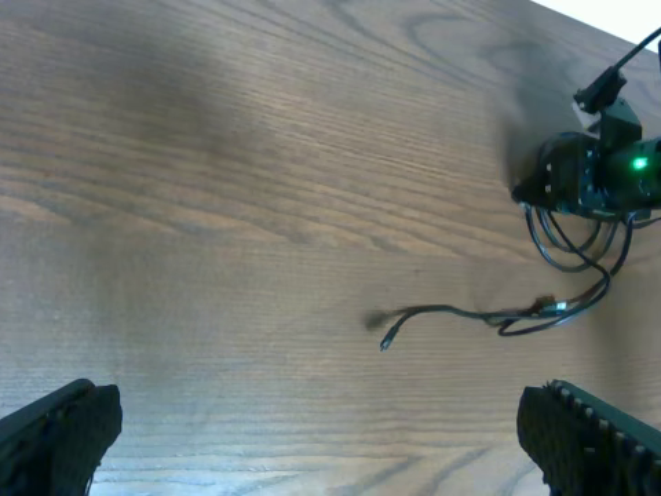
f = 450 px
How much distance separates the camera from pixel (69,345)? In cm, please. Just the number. 29.3
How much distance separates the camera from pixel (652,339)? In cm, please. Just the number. 55.4
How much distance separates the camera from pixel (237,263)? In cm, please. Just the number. 35.2
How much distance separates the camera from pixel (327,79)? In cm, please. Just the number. 42.1
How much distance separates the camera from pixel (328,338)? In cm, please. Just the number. 37.3
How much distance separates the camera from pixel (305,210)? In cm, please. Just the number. 38.6
